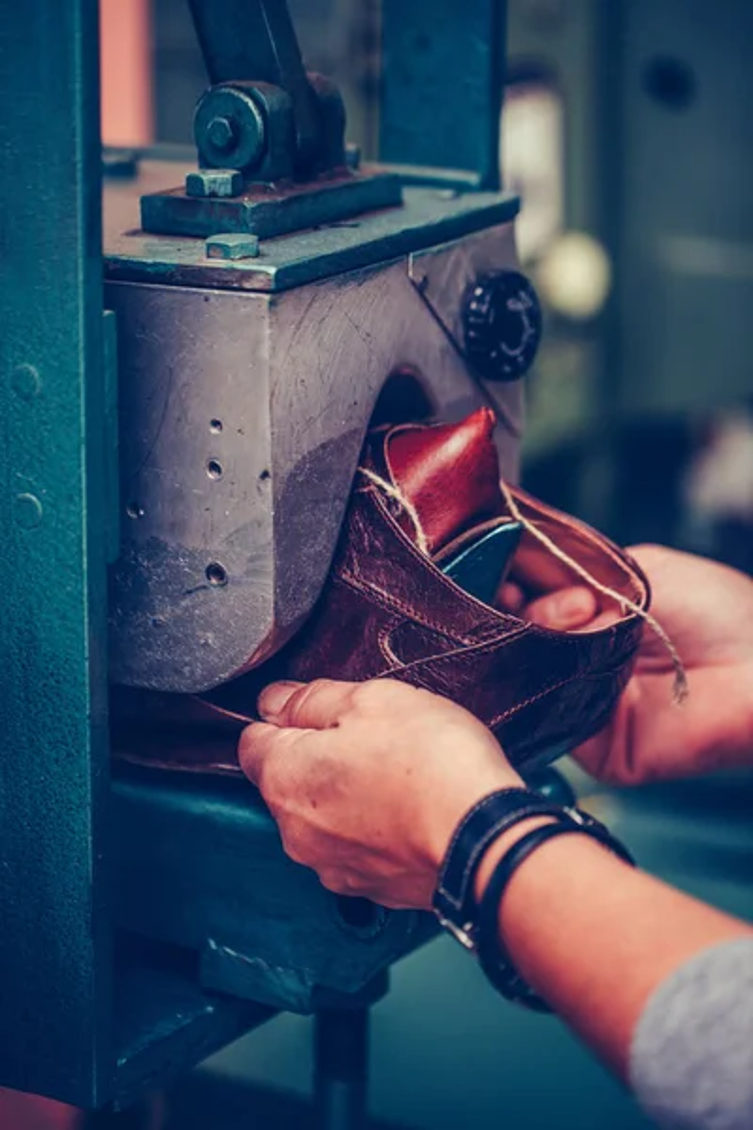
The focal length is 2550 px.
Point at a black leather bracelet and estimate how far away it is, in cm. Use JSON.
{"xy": [494, 899], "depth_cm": 98.9}
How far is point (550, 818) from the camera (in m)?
1.007
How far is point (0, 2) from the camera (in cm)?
97.3
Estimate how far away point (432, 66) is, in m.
1.286
